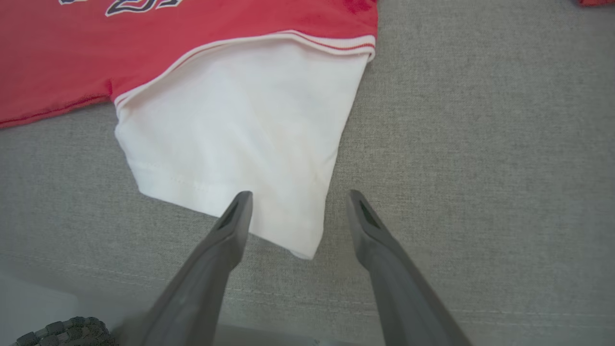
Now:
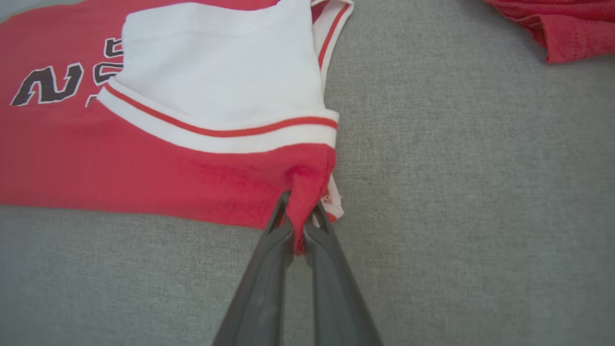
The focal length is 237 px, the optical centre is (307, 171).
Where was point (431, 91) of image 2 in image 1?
[478, 24]
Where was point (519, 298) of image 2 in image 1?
[556, 200]
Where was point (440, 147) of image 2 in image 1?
[488, 73]
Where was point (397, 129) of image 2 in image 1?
[449, 57]
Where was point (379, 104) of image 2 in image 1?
[431, 34]
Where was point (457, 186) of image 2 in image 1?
[504, 105]
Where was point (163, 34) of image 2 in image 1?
out of view
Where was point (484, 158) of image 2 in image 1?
[527, 82]
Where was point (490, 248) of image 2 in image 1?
[533, 157]
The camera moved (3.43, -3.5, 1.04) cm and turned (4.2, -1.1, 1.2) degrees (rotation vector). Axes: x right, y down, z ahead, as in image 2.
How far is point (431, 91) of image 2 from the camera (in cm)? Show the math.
Match in image 1: (478, 24)
Lens distortion: too large to triangulate
Depth by eye ≈ 13.0 cm
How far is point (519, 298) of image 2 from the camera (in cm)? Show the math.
Match in image 1: (556, 200)
Lens distortion: too large to triangulate
Depth by eye ≈ 9.8 cm
